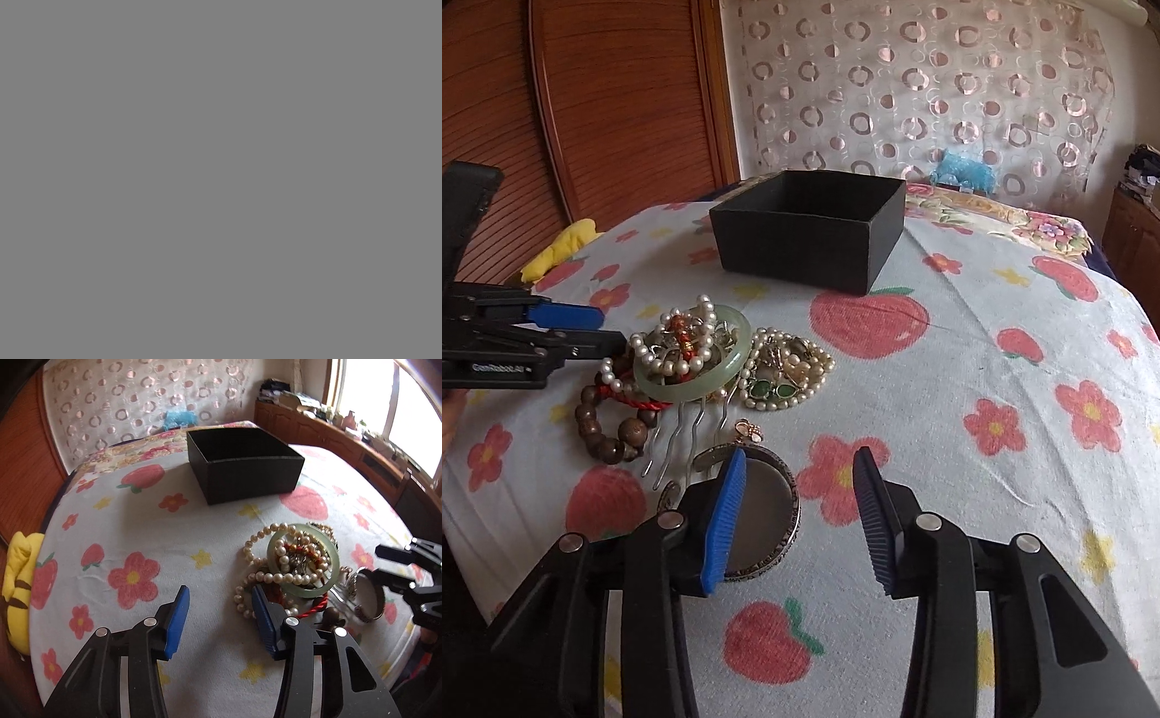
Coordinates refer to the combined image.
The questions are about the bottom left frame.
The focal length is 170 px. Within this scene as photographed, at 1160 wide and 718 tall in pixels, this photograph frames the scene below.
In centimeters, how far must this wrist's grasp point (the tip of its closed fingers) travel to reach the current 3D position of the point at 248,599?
2.5

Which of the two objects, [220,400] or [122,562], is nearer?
[122,562]

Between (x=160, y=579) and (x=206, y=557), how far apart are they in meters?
0.047

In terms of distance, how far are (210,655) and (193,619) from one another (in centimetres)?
3.2

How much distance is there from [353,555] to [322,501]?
9.5 centimetres

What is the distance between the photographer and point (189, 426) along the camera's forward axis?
151.8 cm

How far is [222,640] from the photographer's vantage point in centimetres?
11.5

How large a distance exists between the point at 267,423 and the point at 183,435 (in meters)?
1.224

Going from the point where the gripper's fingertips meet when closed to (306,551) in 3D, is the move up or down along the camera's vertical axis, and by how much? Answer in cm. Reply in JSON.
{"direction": "up", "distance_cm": 3.1}

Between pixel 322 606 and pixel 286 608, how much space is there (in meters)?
0.031

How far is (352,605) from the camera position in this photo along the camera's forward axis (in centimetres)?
12.5

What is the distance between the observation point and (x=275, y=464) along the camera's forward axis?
171 millimetres

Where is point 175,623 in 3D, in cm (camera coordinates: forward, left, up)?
(8.0, 2.4, -4.0)

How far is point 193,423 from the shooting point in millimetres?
1530

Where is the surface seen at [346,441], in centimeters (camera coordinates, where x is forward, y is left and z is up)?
(85.3, -97.3, 81.6)

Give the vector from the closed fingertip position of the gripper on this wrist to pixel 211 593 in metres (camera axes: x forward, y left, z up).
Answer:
(0.007, 0.008, -0.003)

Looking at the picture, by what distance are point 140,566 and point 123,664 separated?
0.302ft

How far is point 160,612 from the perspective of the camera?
8.5cm

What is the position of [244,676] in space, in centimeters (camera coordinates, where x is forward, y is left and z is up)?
(9.8, -1.8, -9.6)

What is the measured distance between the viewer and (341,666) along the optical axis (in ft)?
0.137

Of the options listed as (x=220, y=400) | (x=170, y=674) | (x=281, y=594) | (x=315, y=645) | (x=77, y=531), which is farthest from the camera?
(x=220, y=400)

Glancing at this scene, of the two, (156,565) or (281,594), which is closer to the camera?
(281,594)

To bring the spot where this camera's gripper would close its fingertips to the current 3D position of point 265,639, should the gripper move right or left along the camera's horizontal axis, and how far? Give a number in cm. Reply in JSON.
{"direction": "right", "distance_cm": 2.3}

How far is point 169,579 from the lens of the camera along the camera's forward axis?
0.469 feet

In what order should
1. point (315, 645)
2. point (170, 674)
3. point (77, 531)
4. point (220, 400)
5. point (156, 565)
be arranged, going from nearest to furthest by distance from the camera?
point (315, 645)
point (170, 674)
point (156, 565)
point (77, 531)
point (220, 400)

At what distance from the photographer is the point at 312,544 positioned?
137 mm

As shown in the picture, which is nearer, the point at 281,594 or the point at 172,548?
the point at 281,594
